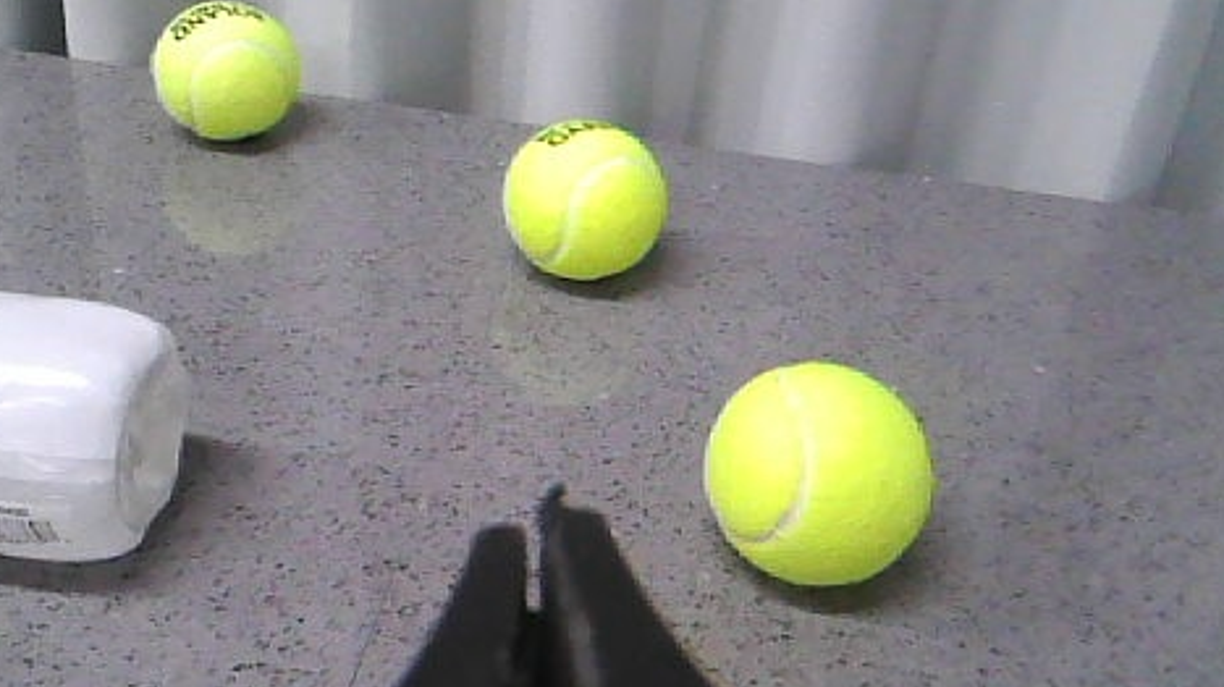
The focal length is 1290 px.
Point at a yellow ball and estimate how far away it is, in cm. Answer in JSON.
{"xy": [816, 473], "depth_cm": 36.8}
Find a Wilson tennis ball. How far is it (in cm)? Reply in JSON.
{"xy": [226, 61], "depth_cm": 59.8}
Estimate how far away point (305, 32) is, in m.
0.693
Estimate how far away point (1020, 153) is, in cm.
66.6
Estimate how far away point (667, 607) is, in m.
0.388
